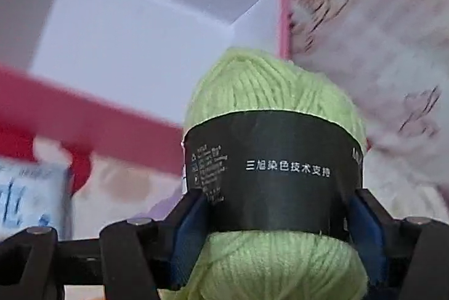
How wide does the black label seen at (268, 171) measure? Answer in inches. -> For the black label seen at (268, 171), the width is 1.4 inches.
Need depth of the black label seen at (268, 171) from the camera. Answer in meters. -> In camera coordinates, the black label seen at (268, 171) has a depth of 0.131 meters.
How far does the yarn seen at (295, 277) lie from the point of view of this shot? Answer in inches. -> The yarn seen at (295, 277) lies at roughly 4.7 inches from the camera.
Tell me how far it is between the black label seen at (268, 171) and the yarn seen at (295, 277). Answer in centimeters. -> The actual distance between the black label seen at (268, 171) and the yarn seen at (295, 277) is close to 3.1 centimeters.
